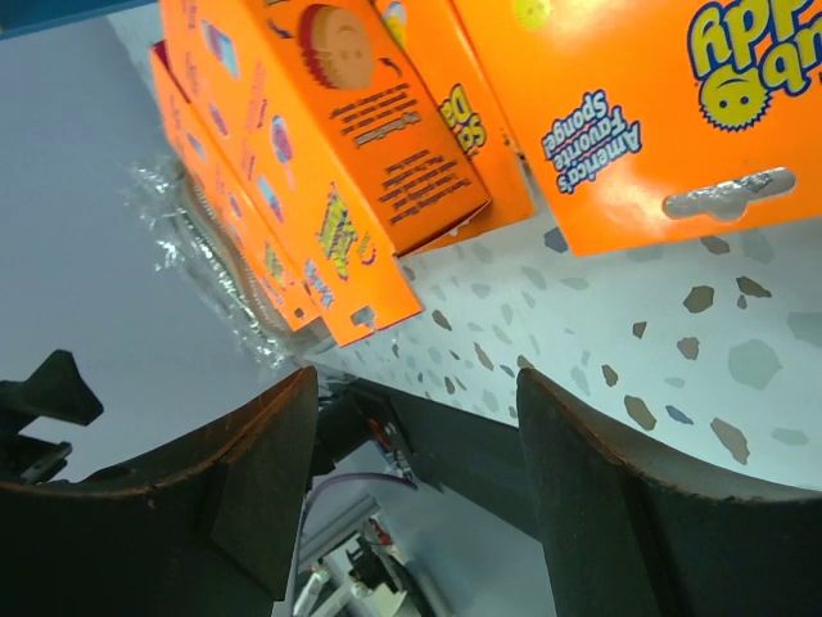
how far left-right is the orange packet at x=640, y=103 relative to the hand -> 50 mm right
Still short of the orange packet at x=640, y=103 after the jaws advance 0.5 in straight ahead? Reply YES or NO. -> YES
